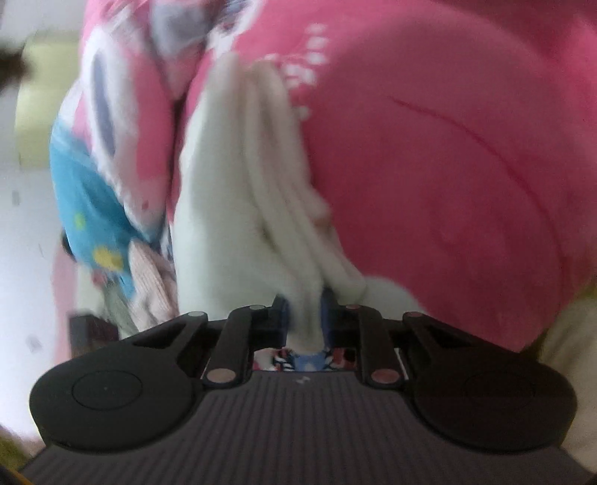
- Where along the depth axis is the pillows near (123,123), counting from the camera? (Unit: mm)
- The z-distance from the camera to the pillows near (123,123) is 467 millimetres.
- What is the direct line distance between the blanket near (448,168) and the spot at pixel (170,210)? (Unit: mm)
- The real-world distance between the blanket near (448,168) and the spot at pixel (170,210) is approximately 668 millimetres.
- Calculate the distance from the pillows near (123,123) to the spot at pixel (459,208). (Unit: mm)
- The real-world distance between the pillows near (123,123) and the spot at pixel (459,208) is approximately 609 millimetres.
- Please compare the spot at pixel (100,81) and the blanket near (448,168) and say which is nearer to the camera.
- The nearer to the camera, of the spot at pixel (100,81) and the blanket near (448,168), is the blanket near (448,168).
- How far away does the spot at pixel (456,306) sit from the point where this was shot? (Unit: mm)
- From the viewpoint of this photo, the spot at pixel (456,306) is 121 millimetres away.
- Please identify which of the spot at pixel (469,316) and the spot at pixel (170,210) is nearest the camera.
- From the camera's viewpoint, the closer of the spot at pixel (469,316) and the spot at pixel (170,210) is the spot at pixel (469,316).
